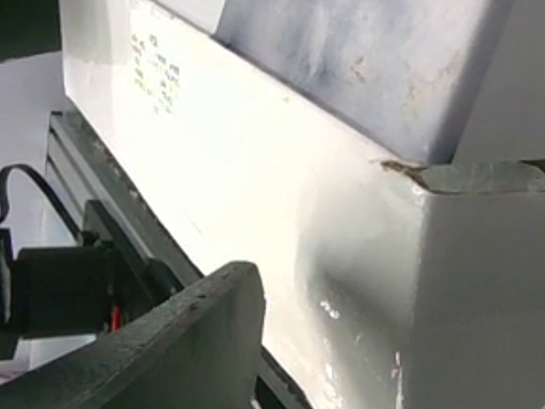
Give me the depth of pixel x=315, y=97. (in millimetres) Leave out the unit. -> 147
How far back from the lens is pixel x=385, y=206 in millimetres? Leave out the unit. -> 125
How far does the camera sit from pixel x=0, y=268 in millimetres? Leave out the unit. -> 562
